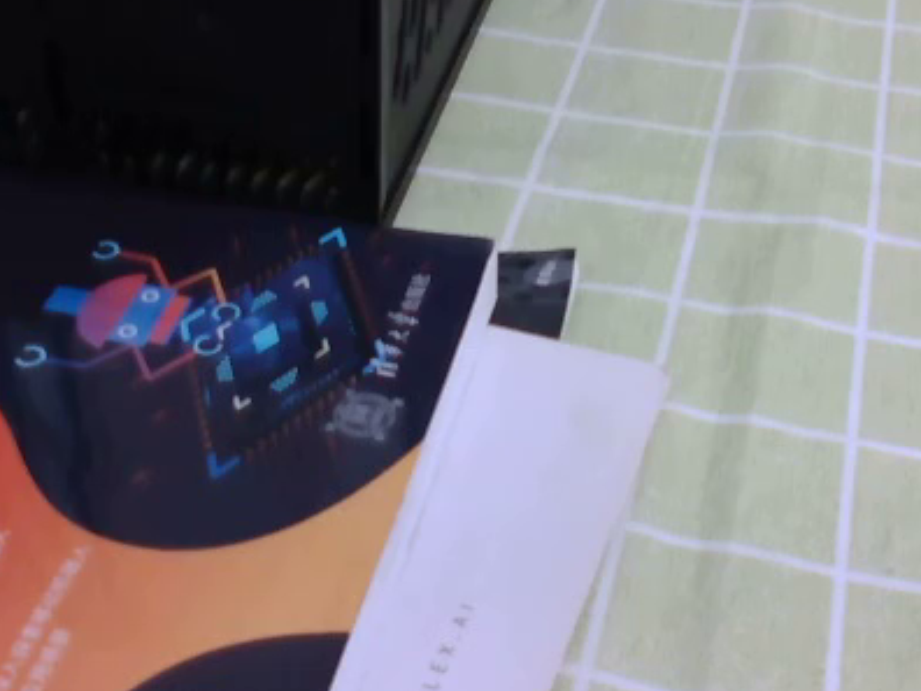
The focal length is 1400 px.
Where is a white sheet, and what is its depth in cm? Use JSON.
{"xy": [489, 566], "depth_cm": 28.8}
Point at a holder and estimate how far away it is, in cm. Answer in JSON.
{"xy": [140, 5], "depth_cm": 33.5}
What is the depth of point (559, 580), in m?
0.288
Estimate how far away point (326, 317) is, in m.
0.319
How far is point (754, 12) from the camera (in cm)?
47.3
